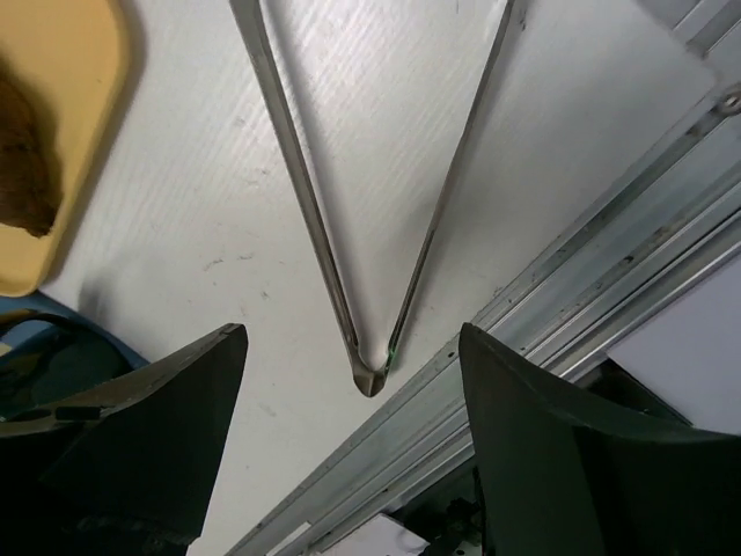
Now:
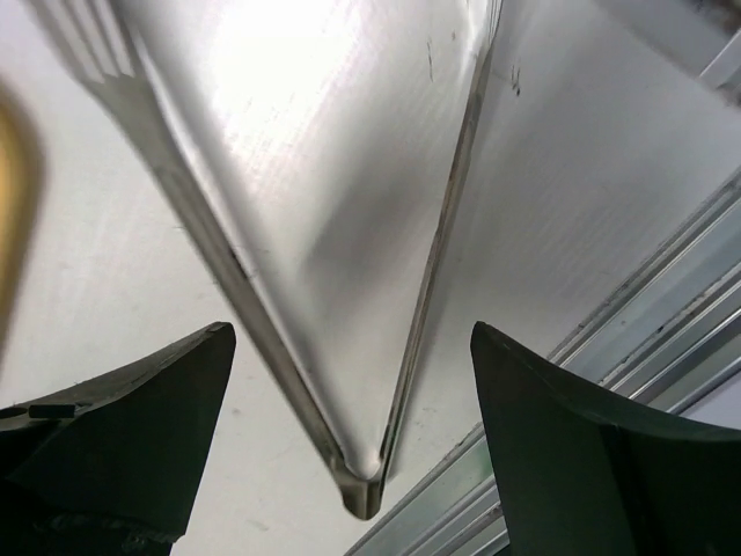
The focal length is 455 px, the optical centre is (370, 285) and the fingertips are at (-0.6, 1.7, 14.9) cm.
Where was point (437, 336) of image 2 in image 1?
[444, 252]
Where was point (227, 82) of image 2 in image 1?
out of view
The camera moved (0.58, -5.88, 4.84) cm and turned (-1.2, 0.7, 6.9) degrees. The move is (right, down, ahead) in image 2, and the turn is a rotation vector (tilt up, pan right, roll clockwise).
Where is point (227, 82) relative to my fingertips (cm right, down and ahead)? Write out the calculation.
Match in image 1: out of view, so can't triangulate
Depth ~ 15.8 cm
Right of the camera = (x - centre x) * depth / focal length = (227 - 370) * 15.8 / 455 = -5.0 cm
Down from the camera = (y - centre y) * depth / focal length = (82 - 285) * 15.8 / 455 = -7.0 cm
From the fingertips = (right, down, depth) - fingertips = (-5.0, -7.0, 15.8) - (-0.6, 1.7, 14.9) = (-4.4, -8.7, 0.9) cm
Between the fingers? no
